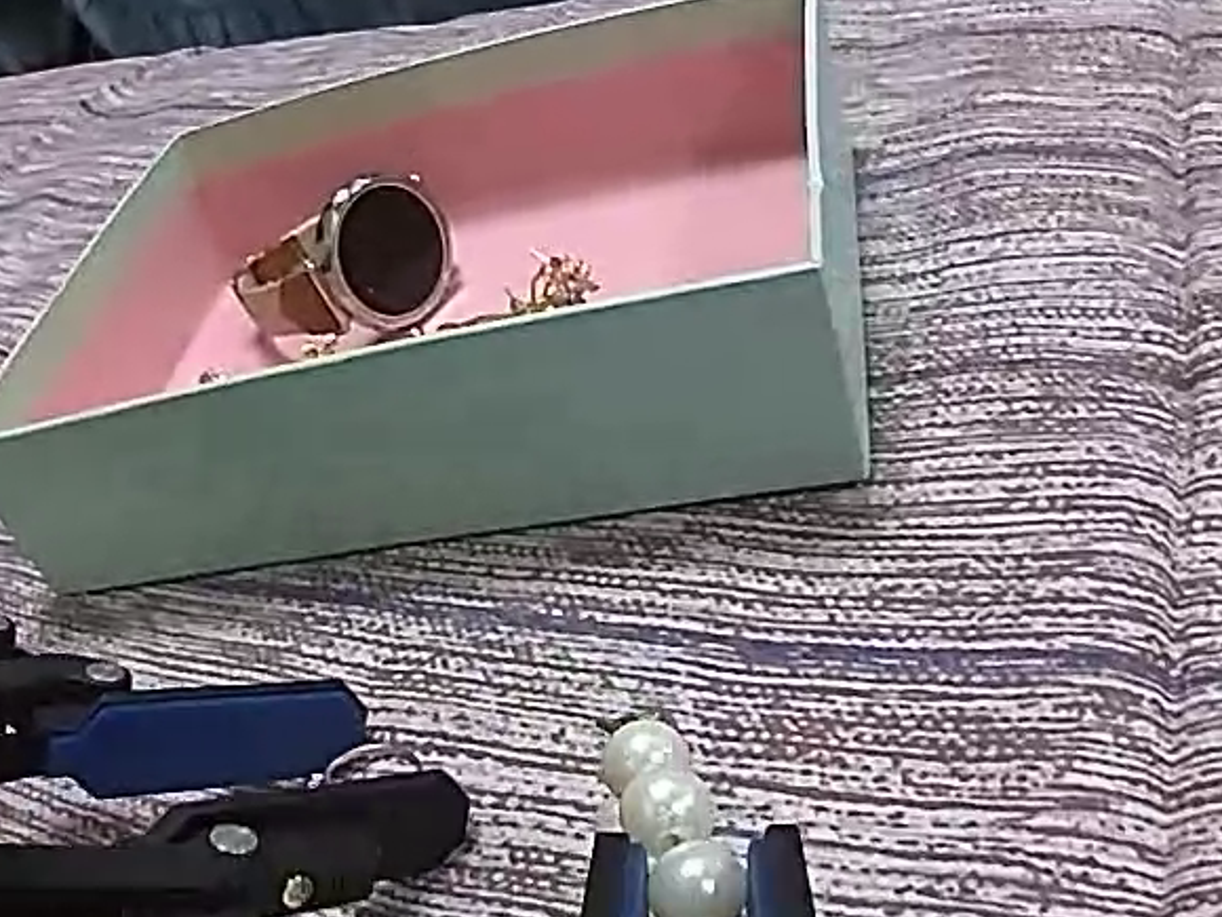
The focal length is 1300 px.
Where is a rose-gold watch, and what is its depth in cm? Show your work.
Pixel: (371, 260)
Edges: (272, 340), (438, 211)
Span in the image = sqrt((438 - 272)**2 + (340 - 211)**2) = 210 px
Physical span ~ 5.5 cm
Distance from the camera = focal length * physical span / span in the image = 1300 * 5.5 / 210 = 34.0 cm
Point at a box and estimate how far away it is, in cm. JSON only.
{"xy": [664, 146], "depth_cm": 35.3}
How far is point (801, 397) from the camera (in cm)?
23.1
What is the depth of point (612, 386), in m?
0.233
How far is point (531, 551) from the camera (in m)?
0.255
